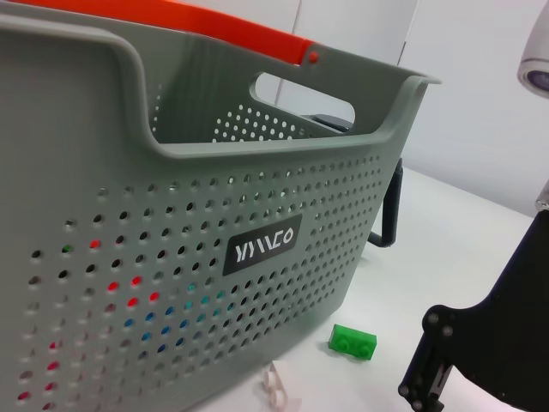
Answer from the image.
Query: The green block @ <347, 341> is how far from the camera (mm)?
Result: Its depth is about 372 mm.
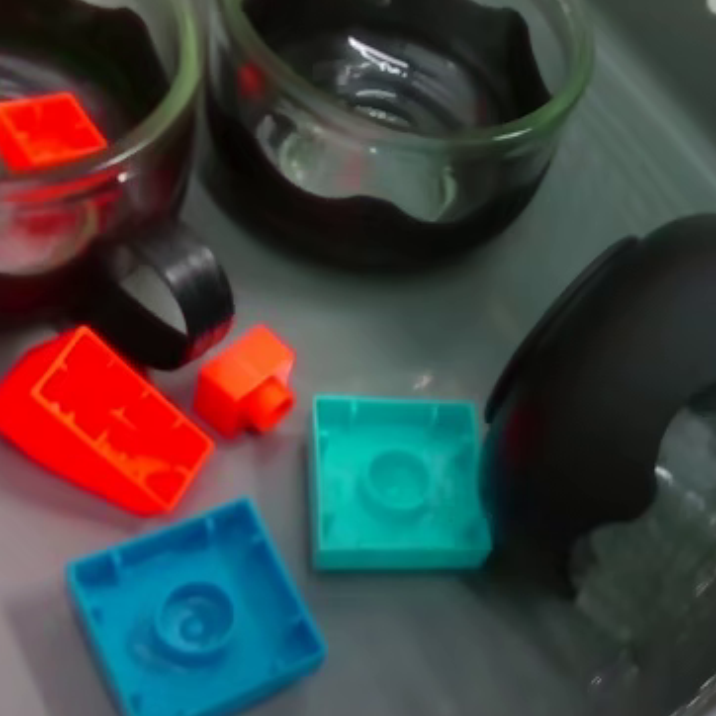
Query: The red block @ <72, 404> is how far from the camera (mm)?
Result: Its depth is about 204 mm.
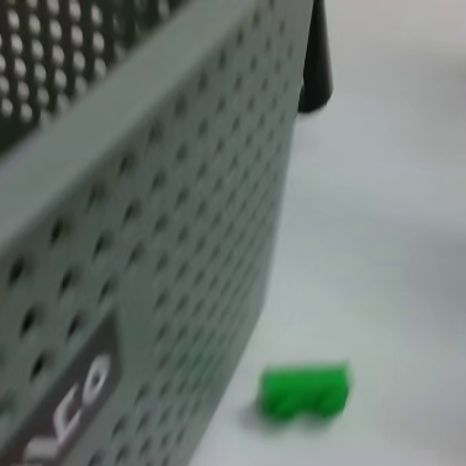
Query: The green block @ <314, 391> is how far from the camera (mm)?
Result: Its depth is about 263 mm.
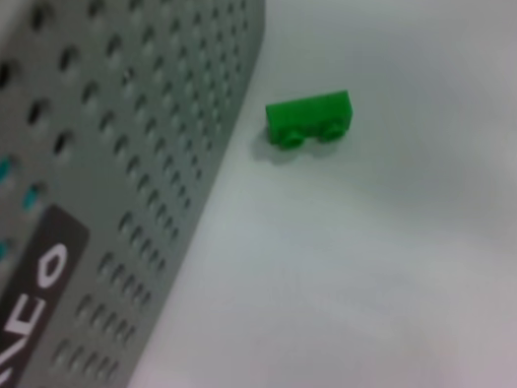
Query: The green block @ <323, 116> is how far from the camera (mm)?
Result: Its depth is about 220 mm.
